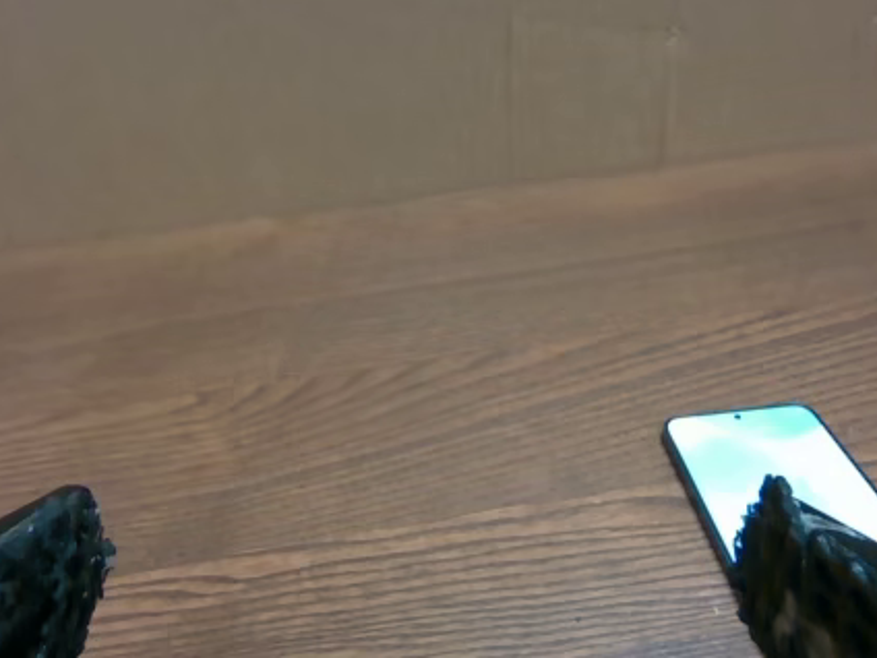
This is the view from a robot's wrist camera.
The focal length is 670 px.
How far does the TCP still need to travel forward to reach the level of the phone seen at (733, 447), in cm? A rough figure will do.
The phone seen at (733, 447) is 18 cm ahead.
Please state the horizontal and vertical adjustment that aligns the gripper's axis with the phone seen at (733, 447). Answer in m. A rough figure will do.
It's 0.14 m to the right and 0.13 m down in the gripper's frame.
